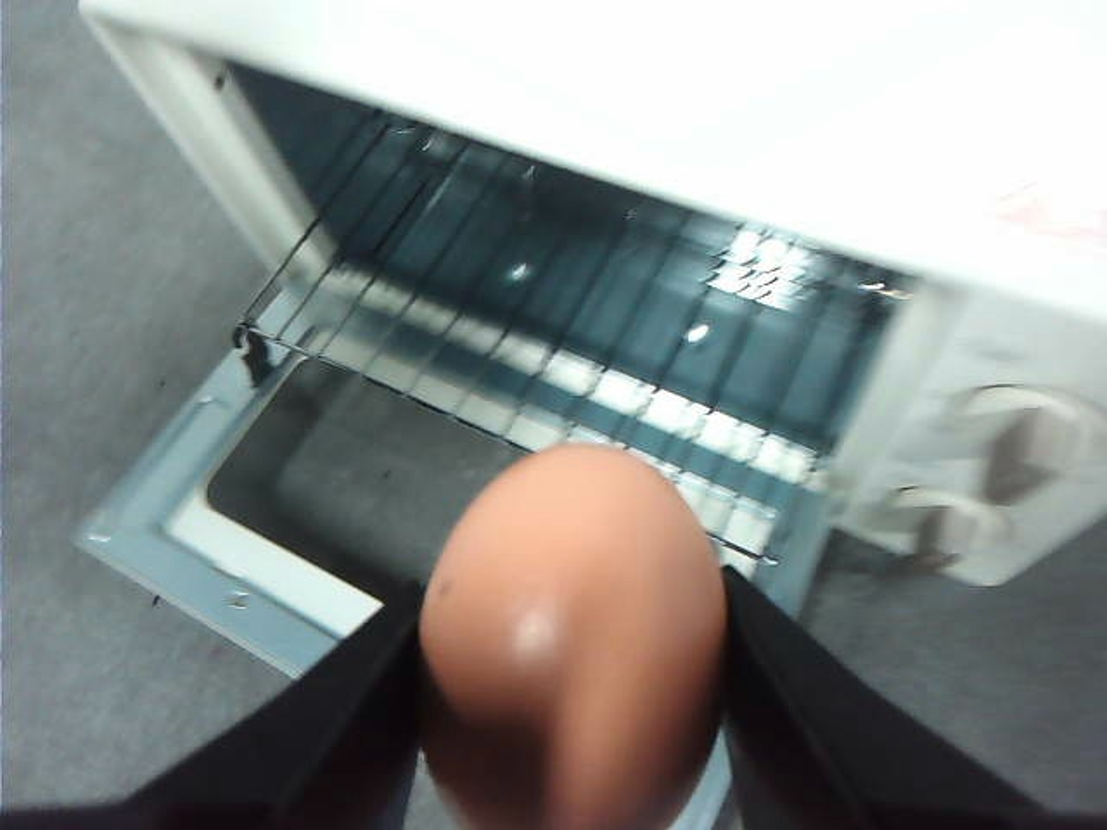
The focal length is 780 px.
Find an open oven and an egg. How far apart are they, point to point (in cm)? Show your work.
Open oven: pixel (692, 121), depth ~ 20.8 cm
Egg: pixel (571, 642), depth ~ 8.9 cm
Difference across the image ~ 10.9 cm
Depth difference = 20.8 - 8.9 = 11.9 cm
Distance = sqrt(difference across the image**2 + depth difference**2) = sqrt(10.9**2 + 11.9**2) = 16.1 cm
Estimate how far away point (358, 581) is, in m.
0.370
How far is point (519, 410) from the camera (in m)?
0.399
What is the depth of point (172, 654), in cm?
36.3
